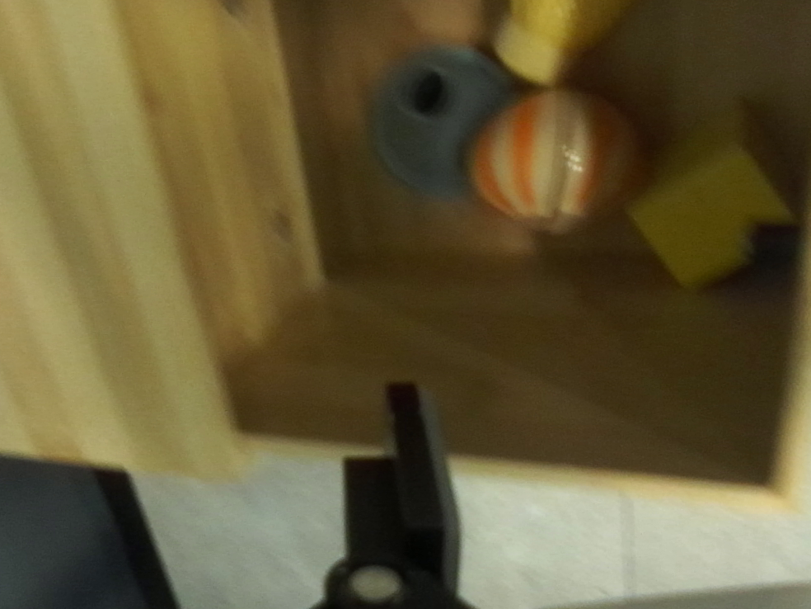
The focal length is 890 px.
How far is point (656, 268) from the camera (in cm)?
32.9
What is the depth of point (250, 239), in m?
0.308
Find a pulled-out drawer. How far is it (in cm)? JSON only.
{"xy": [631, 473], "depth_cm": 22.6}
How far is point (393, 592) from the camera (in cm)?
10.5
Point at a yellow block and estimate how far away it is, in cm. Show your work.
Pixel: (707, 202)
Edges: (672, 144), (741, 266)
Apparent size = sqrt((741 - 672)^2 + (266 - 144)^2) = 140 px
Actual size ≈ 4.9 cm
Distance = focal length * actual size / apparent size = 890 * 4.9 / 140 = 31.1 cm
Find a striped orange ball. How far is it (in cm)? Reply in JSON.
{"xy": [540, 158], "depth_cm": 30.6}
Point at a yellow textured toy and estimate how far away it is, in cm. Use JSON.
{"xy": [569, 6], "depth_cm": 29.4}
